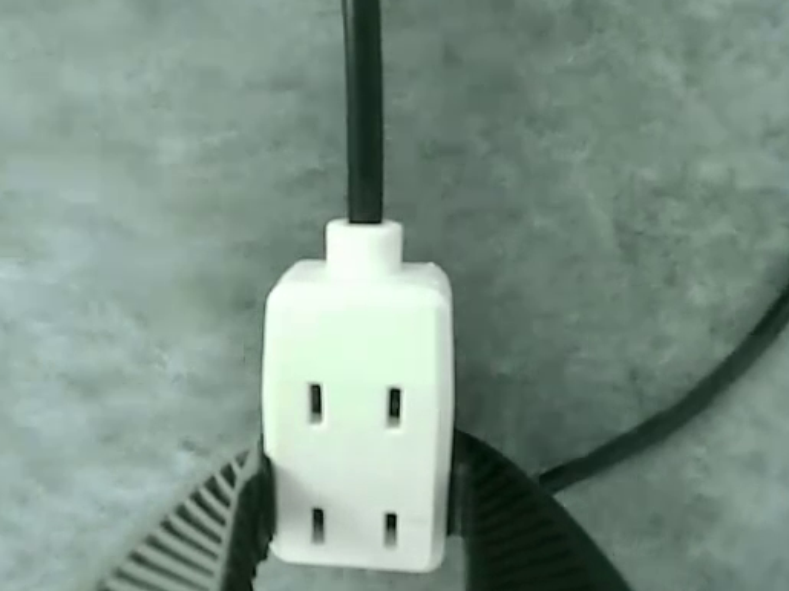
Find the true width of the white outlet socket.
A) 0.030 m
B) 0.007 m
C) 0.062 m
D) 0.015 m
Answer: A
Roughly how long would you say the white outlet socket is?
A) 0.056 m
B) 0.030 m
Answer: A
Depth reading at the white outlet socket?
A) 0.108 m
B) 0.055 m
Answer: A
